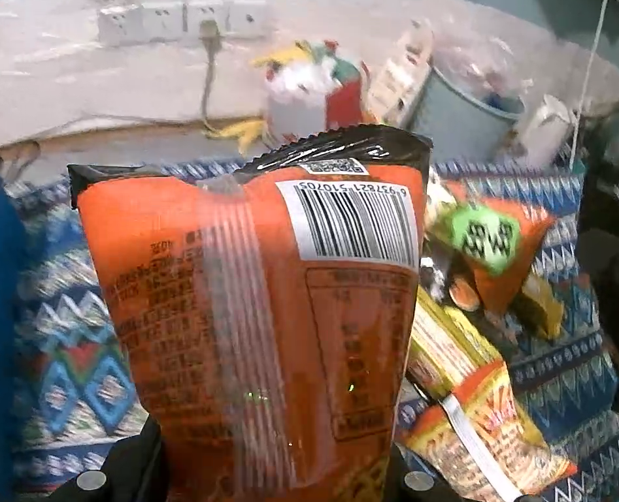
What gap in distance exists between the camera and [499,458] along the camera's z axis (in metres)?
0.180

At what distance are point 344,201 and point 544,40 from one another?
1.166 metres

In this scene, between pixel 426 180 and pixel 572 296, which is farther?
pixel 572 296

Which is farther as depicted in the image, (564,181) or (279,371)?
(564,181)

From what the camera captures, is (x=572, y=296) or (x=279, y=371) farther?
(x=572, y=296)

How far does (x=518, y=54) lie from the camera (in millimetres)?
891

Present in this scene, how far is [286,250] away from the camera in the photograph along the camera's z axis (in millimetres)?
75

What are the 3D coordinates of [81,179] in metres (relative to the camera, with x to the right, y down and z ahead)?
(-0.058, -0.020, 0.092)

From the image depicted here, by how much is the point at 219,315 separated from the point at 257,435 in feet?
0.080

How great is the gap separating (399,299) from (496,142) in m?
0.889

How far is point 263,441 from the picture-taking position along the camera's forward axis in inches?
2.75

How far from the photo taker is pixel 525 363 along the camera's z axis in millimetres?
298

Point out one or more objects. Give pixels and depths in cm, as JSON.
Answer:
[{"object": "orange snack bag", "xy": [261, 317], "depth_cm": 7.3}]

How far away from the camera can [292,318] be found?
0.073 m

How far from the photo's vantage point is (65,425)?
0.572ft

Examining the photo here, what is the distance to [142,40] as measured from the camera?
68.1 centimetres

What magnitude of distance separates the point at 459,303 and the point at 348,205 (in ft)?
0.741

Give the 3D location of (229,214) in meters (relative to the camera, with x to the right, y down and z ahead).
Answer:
(-0.016, -0.007, 0.078)
